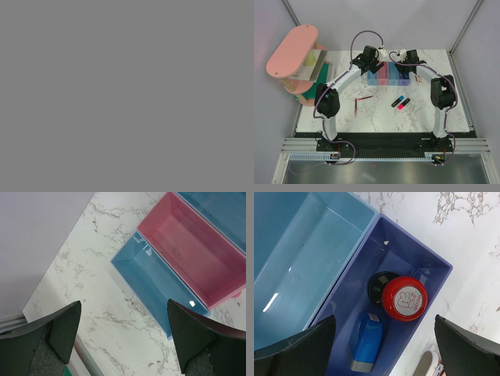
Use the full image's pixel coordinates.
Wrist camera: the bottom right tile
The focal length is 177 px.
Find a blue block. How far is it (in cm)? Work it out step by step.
Location: (366, 342)
Edge pixels: (356, 370), (373, 314)
Size in the image = sqrt((373 - 356)^2 + (370 - 314)^2) = 59 px
Physical size ≈ 5.6 cm
Depth = focal length * physical size / size in the image = 177 * 5.6 / 59 = 16.8 cm
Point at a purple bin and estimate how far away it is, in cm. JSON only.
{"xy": [392, 242], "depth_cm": 17.2}
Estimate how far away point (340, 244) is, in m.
0.192
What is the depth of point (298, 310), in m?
0.190
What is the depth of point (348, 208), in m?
0.160
